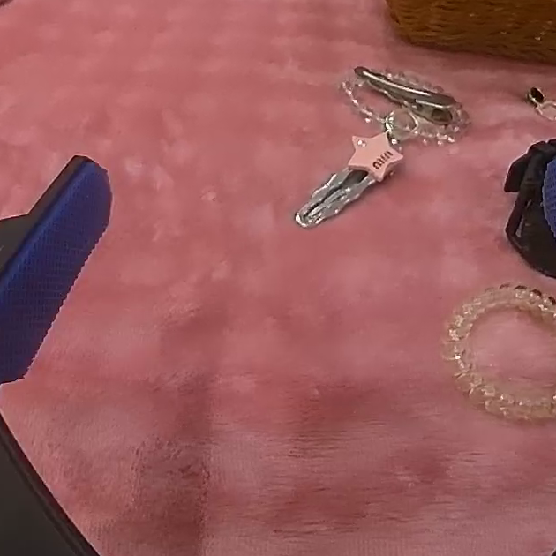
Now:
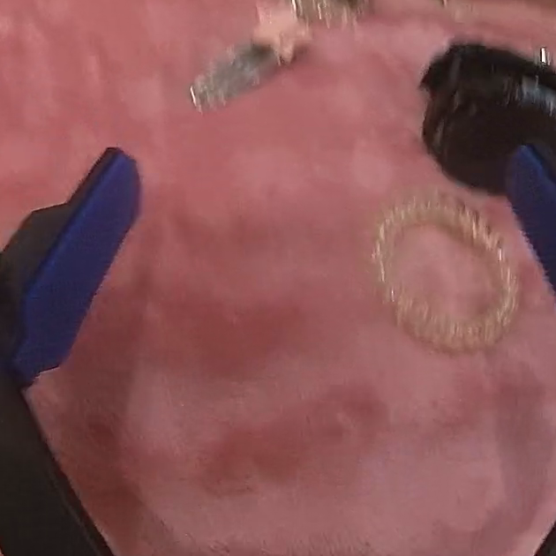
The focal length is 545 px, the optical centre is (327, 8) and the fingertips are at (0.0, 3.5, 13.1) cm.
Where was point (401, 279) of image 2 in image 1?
[476, 360]
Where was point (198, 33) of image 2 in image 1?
[304, 164]
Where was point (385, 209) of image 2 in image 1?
[464, 299]
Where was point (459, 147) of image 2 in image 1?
[540, 239]
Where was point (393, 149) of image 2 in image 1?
[480, 249]
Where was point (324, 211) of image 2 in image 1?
[409, 305]
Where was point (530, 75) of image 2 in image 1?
out of view
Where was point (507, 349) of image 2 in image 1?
out of view
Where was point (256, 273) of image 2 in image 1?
[343, 357]
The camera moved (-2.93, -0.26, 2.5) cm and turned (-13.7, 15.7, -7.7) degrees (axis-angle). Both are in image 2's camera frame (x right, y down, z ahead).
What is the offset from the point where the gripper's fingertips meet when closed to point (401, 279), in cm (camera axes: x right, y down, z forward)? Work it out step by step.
Match in image 1: (476, 360)
Lens distortion: too large to triangulate
Depth by eye ≈ 14.2 cm
Right of the camera ≈ 2.1 cm
Down from the camera ≈ 7.8 cm
Offset = (right, down, depth) - fingertips = (2.1, 7.8, 14.2) - (0.0, 3.5, 13.1) = (2.1, 4.3, 1.1) cm
Between the fingers? no
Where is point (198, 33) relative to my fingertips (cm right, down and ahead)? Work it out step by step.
Match in image 1: (304, 164)
Lens distortion: small
Without the rotation = (304, 164) rotated by (13.7, -15.7, 7.7) degrees = (140, 19)
Parallax in x = 140 - 198 = -58 px
Pixels from centre = 140 - 327 = -187 px
Depth = (focal length * move right - pixels from centre * move ahead) / parallax = (545 * (-2.93) - (-187) * 2.5) / (-58) = (-1596.85 - (-467.5)) / (-58) = -1129.35 / (-58) = 19.5 cm
Right of the camera = (x - centre x) * depth / focal length = (198 - 327) * 19.5 / 545 = -4.6 cm
Down from the camera = (y - centre y) * depth / focal length = (33 - 8) * 19.5 / 545 = 0.9 cm
Offset = (right, down, depth) - fingertips = (-4.6, 0.9, 19.5) - (0.0, 3.5, 13.1) = (-4.6, -2.6, 6.4) cm
Between the fingers? no
